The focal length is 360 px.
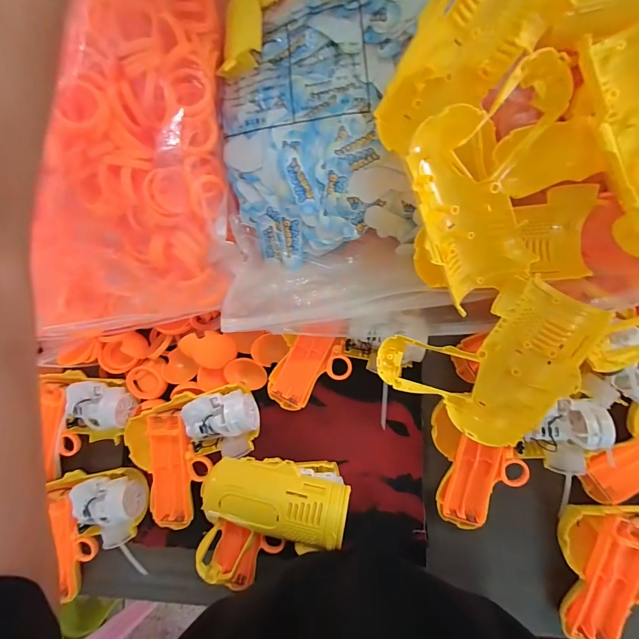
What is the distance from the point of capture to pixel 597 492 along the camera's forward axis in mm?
309

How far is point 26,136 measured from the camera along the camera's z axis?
16.0 centimetres

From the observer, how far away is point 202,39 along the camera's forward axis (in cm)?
27.6

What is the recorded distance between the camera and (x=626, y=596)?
0.295 m

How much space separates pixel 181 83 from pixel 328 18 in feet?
0.394

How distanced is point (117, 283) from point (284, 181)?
186 millimetres

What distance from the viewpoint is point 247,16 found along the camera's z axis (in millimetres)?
278

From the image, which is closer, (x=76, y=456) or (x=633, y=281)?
(x=633, y=281)

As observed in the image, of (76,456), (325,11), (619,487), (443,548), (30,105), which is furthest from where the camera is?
(76,456)

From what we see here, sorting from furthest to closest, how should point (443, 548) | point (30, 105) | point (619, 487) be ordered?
point (443, 548)
point (619, 487)
point (30, 105)

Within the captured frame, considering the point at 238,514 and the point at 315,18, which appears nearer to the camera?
the point at 315,18

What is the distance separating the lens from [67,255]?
319mm

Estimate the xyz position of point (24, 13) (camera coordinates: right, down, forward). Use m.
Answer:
(-0.119, -0.124, 0.145)

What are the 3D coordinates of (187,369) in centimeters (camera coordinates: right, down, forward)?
(-14.0, 5.3, 38.2)

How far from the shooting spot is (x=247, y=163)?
0.290 m

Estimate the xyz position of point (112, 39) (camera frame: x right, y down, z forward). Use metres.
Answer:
(-0.151, -0.205, 0.263)

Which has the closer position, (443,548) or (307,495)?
(307,495)

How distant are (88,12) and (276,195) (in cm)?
17.8

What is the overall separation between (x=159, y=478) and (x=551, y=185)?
424 mm

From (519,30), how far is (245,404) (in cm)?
34.9

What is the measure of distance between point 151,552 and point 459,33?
0.538 m

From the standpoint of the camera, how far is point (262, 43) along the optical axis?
281 millimetres

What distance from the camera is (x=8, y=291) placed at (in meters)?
0.160
